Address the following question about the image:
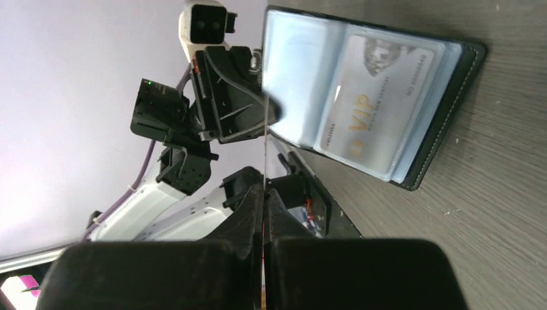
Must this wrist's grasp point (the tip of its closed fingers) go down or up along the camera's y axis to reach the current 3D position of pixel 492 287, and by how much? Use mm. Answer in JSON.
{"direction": "down", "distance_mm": 65}

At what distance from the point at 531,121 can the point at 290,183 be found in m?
0.380

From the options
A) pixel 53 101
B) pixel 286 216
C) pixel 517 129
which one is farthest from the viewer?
pixel 53 101

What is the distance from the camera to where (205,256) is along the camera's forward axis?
33 mm

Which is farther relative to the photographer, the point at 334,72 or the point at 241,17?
the point at 241,17

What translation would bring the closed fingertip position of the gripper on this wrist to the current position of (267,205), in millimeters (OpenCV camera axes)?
(2, 1, -38)

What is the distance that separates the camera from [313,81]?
202mm

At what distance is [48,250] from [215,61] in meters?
0.782

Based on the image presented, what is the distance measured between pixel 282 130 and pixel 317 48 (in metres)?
0.070

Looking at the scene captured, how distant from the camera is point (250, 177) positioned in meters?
0.491

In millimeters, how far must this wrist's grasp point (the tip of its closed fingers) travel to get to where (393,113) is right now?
101

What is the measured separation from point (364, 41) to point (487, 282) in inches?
6.95

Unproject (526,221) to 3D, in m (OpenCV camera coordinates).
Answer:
(0.139, 0.034, 0.150)

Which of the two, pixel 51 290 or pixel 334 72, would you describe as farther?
pixel 334 72

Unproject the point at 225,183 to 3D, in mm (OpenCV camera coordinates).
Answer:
(-79, 44, 496)

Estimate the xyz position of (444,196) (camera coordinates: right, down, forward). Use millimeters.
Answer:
(128, 28, 204)

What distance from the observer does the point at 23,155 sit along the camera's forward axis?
63.3 cm

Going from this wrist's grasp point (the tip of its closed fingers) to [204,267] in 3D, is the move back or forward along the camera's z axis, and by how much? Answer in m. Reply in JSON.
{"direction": "back", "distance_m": 0.118}

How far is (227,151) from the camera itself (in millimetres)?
775

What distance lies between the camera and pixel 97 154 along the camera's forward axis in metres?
0.683

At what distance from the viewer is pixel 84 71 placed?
23.67 inches

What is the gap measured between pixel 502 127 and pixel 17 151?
33.34 inches

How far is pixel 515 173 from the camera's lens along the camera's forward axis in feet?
0.494

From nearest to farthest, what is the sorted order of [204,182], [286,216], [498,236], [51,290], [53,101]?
[51,290], [286,216], [498,236], [204,182], [53,101]

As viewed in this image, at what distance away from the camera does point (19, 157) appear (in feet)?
2.075

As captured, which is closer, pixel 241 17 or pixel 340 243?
pixel 340 243

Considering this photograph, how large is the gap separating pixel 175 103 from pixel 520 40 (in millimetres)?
317
